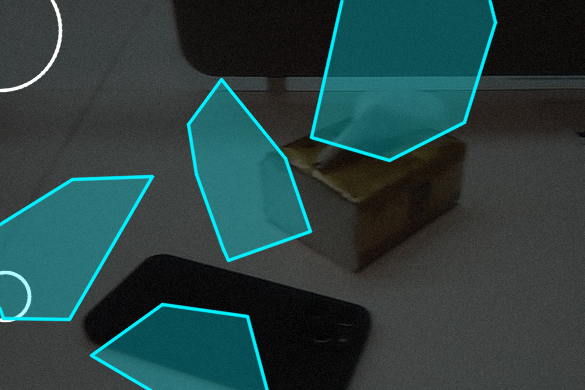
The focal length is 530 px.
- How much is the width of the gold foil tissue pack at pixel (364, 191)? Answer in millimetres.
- approx. 148 mm
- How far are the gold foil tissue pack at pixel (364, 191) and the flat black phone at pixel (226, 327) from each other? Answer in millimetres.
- approx. 124 mm
